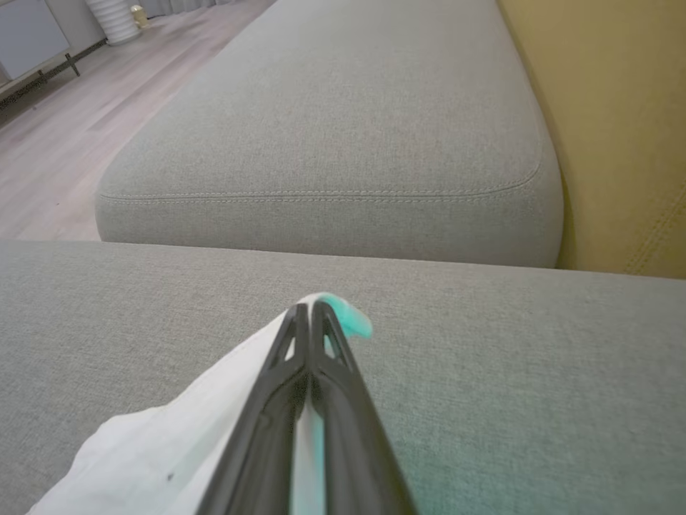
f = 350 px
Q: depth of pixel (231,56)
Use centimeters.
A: ~62.0 centimeters
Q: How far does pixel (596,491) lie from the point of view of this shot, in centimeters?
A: ~12.6 centimeters
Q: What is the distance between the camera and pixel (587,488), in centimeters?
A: ~12.7 centimeters
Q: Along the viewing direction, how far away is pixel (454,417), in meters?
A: ~0.149 meters
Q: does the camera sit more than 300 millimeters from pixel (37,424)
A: No
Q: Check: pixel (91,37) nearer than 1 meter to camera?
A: No
